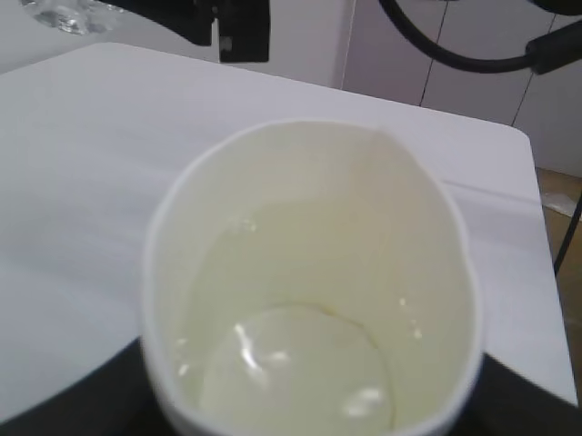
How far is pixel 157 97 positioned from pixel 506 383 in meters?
0.513

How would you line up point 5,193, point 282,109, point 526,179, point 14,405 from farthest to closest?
1. point 282,109
2. point 526,179
3. point 5,193
4. point 14,405

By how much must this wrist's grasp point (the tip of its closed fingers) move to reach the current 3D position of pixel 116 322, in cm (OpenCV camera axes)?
(-9.9, 3.4, 13.0)

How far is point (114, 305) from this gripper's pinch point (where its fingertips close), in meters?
0.176

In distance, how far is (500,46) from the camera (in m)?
1.701

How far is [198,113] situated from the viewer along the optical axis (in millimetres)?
498

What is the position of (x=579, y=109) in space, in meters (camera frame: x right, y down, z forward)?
(1.136, -0.369, 1.776)

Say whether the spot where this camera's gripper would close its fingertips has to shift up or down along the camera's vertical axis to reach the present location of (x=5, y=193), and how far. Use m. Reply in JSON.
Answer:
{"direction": "up", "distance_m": 0.039}

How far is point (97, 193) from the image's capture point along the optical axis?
0.353 m

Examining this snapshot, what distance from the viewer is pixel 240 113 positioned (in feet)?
1.677

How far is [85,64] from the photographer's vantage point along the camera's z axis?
590 mm

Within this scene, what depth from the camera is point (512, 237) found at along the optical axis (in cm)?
35.9

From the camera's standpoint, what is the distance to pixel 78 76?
0.556m

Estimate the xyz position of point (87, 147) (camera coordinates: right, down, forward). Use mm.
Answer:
(-186, -51, 413)

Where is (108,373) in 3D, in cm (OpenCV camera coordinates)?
(-3.2, 3.0, 7.9)

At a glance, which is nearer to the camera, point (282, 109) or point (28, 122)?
point (28, 122)

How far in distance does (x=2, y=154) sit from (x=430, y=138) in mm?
418

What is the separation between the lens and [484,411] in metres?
0.066

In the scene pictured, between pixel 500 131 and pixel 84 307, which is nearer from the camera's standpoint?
pixel 84 307

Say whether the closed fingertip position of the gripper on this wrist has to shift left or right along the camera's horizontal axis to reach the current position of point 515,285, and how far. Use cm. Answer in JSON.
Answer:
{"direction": "right", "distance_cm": 15.3}

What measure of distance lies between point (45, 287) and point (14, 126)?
23.9 centimetres

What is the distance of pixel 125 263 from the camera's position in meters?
0.288

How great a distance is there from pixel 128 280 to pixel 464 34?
5.900 feet

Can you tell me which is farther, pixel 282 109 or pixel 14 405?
pixel 282 109

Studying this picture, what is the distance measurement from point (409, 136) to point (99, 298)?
1.193ft

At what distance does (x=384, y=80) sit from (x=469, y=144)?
1549 mm

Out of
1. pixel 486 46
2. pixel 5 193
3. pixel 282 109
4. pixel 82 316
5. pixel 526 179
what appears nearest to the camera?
pixel 82 316
